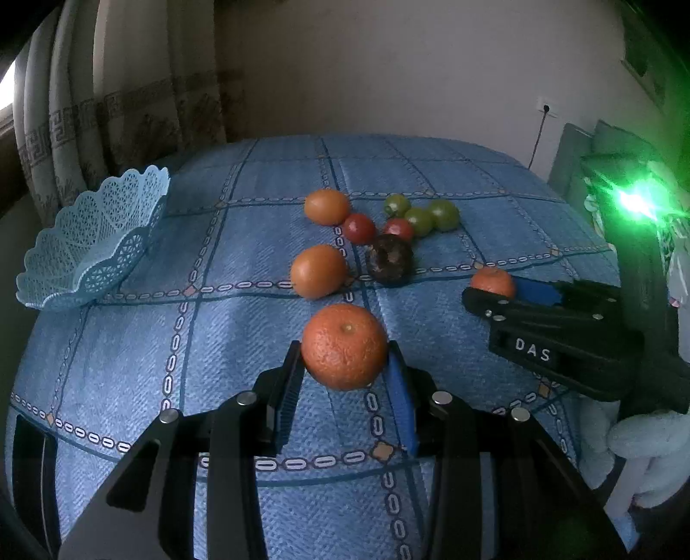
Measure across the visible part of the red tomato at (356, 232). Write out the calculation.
Actual size ≈ 2.6 cm
Edges: (350, 241), (368, 217)
Size in pixels = sqrt((368 - 350)^2 + (241 - 217)^2) = 30 px
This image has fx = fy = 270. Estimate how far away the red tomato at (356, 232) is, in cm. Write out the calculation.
Distance from the camera = focal length * actual size / size in pixels = 270 * 2.6 / 30 = 23.4 cm
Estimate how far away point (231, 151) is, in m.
0.382
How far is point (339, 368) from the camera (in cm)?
9.8
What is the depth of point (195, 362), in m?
0.137
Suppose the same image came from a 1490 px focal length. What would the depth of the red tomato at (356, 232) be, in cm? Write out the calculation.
Distance from the camera = focal length * actual size / size in pixels = 1490 * 2.6 / 30 = 129.1 cm
